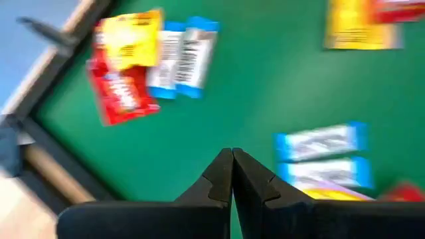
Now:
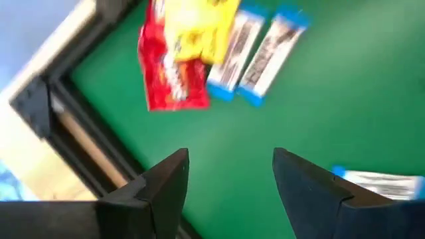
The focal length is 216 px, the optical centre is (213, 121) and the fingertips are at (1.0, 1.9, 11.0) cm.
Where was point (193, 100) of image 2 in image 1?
[143, 108]
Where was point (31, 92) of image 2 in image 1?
[1, 135]
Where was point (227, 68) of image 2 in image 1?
[162, 71]
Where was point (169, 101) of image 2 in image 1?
[121, 113]
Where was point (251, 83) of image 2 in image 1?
[186, 81]
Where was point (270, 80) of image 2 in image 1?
[202, 76]
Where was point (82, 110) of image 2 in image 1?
[47, 140]
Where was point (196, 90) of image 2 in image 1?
[143, 98]
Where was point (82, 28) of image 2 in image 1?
[44, 68]
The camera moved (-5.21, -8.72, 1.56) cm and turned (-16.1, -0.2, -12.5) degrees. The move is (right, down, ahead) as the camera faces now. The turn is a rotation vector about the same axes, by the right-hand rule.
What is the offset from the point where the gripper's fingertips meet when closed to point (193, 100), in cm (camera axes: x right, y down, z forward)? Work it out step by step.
Same point in image 1: (143, 108)
Lens distortion: small
Corrected for the turn = (143, 108) rotated by (16.1, 0.2, 12.5) degrees = (151, 29)
Disparity in y = 29 - 100 = -71 px
Pixels from centre = 29 - 121 = -92 px
Depth = (focal length × move down - pixels from centre × move ahead) / disparity = (216 × (-8.72) - (-92) × 1.56) / (-71) = (-1883.52 - (-143.52)) / (-71) = -1740 / (-71) = 24.5 cm
Right of the camera = (x - centre x) × depth / focal length = (193 - 213) × 24.5 / 216 = -2.3 cm
Down from the camera = (y - centre y) × depth / focal length = (100 - 121) × 24.5 / 216 = -2.4 cm
Offset = (right, down, depth) - fingertips = (-2.3, -2.4, 24.5) - (1.0, 1.9, 11.0) = (-3.3, -4.3, 13.5) cm
Is that point where the fingertips would close? no
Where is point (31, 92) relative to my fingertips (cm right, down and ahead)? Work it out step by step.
Same point in image 1: (1, 135)
Lens distortion: small
Corrected for the turn = (1, 135) rotated by (16.1, 0.2, 12.5) degrees = (0, 25)
Disparity in y = 25 - 92 = -67 px
Pixels from centre = 25 - 121 = -96 px
Depth = (focal length × move down - pixels from centre × move ahead) / disparity = (216 × (-8.72) - (-96) × 1.56) / (-67) = (-1883.52 - (-149.76)) / (-67) = -1733.76 / (-67) = 25.9 cm
Right of the camera ≈ -22.2 cm
Down from the camera ≈ -3.5 cm
Offset = (right, down, depth) - fingertips = (-22.2, -3.5, 25.9) - (1.0, 1.9, 11.0) = (-23.2, -5.4, 14.9) cm
Is that point where the fingertips would close? no
